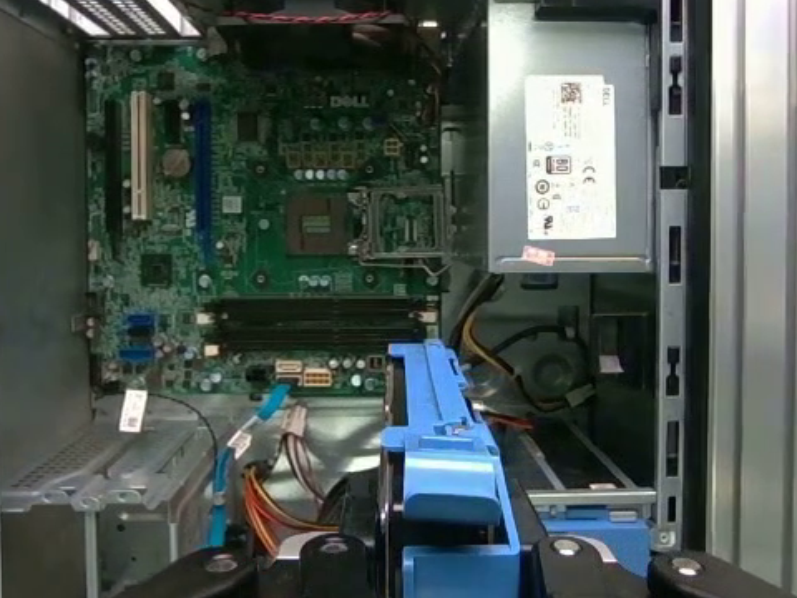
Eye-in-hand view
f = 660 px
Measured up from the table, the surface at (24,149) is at 3.1in.
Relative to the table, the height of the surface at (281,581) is 14.0in.
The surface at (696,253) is 6.6in above the table.
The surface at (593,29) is 6.1in above the table.
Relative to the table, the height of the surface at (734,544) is 0.0in.
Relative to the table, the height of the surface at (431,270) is 0.7in.
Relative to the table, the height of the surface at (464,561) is 13.8in.
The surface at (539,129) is 6.0in above the table.
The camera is 18.2in above the table.
